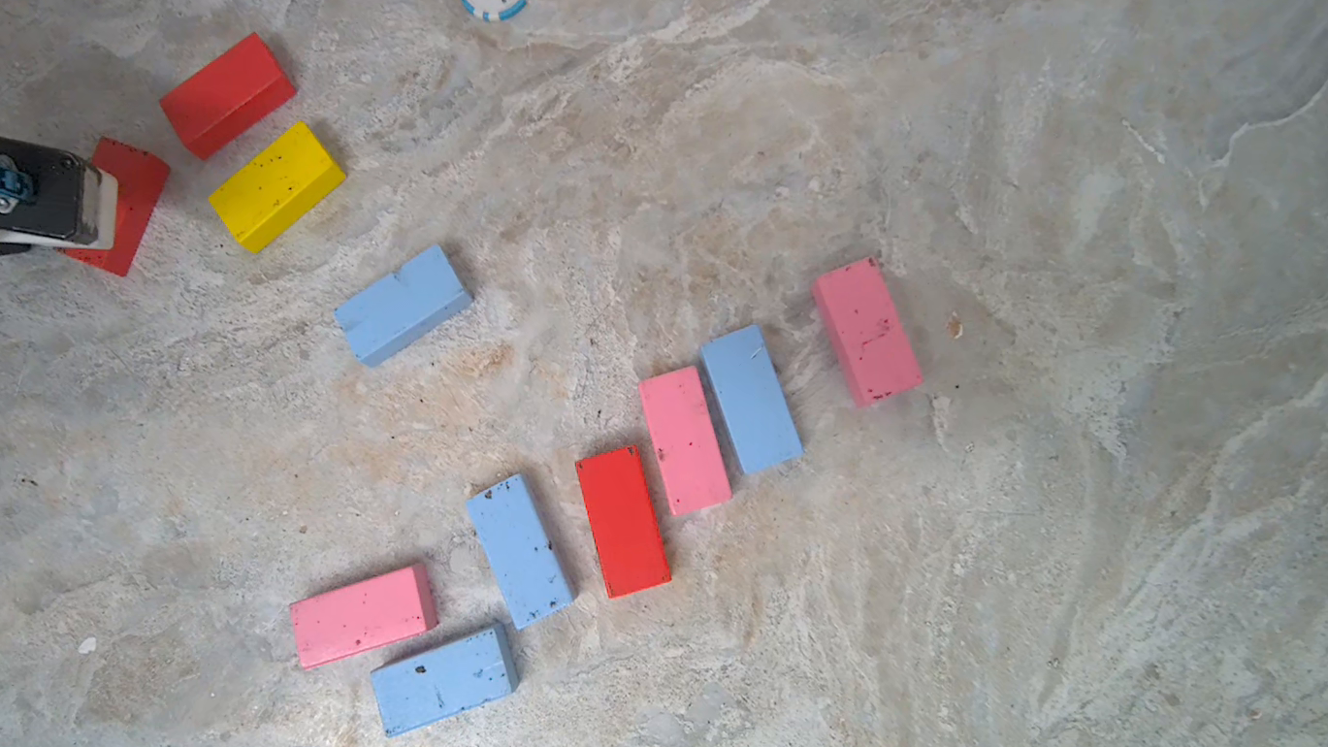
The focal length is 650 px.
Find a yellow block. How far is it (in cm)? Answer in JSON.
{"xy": [276, 185], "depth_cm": 32.8}
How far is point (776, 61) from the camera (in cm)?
33.4
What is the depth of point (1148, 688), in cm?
28.8
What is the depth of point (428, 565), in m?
0.315
